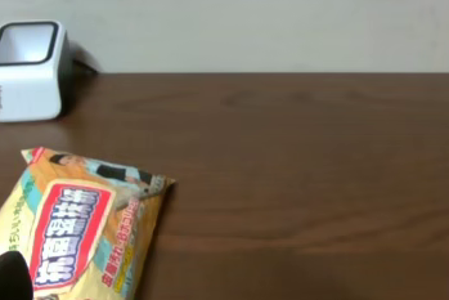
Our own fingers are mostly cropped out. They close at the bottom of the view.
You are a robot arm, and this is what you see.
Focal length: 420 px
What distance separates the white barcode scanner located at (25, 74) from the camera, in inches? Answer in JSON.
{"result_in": 18.2}
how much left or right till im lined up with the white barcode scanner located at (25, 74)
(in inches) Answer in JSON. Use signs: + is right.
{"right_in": -9.4}
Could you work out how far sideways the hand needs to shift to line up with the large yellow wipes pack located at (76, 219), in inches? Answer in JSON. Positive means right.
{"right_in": -4.2}
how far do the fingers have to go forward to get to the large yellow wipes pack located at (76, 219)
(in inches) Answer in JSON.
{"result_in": 6.0}
